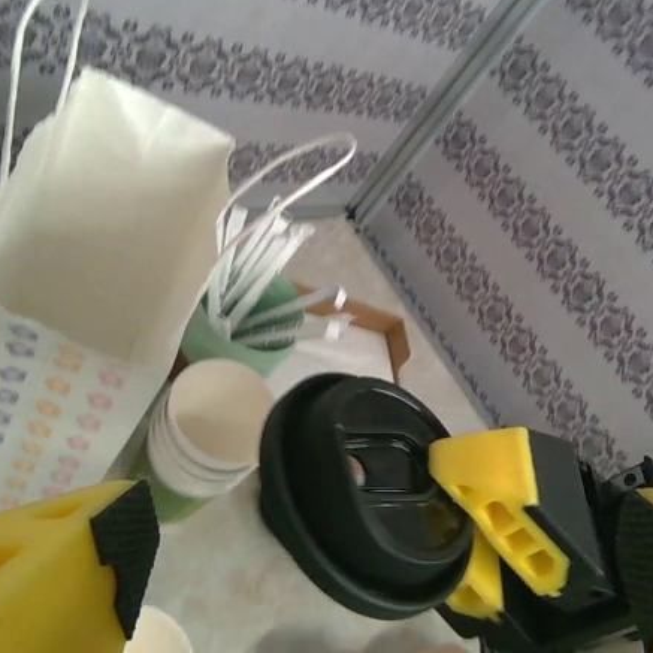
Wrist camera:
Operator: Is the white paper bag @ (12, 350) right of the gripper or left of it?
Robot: left
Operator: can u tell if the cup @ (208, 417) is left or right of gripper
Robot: left
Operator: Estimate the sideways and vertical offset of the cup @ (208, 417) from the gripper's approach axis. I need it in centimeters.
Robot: left: 13.8 and down: 21.0
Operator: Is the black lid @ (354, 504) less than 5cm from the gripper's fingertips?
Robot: Nope.
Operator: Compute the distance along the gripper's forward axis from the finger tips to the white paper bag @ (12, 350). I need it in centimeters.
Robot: 18.2
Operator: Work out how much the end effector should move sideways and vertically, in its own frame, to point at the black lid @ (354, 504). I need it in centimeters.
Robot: left: 1.0 and down: 5.9
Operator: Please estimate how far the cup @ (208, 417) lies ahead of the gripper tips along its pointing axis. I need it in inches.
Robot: 11.7
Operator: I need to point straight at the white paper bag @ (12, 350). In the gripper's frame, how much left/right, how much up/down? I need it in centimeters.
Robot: left: 18.9 and down: 8.0
